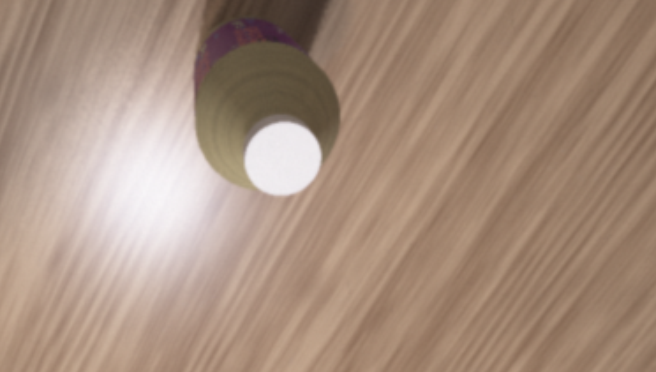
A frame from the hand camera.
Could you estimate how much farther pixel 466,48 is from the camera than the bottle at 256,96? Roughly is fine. 18 centimetres
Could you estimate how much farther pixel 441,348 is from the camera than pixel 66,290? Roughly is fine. 8 centimetres
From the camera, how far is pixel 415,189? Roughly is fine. 51 centimetres
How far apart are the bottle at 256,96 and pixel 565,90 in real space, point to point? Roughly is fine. 28 centimetres
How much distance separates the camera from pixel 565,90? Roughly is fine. 50 centimetres
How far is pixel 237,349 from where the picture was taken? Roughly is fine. 53 centimetres
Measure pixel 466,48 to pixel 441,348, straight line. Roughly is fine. 23 centimetres
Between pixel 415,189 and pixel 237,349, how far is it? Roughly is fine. 18 centimetres
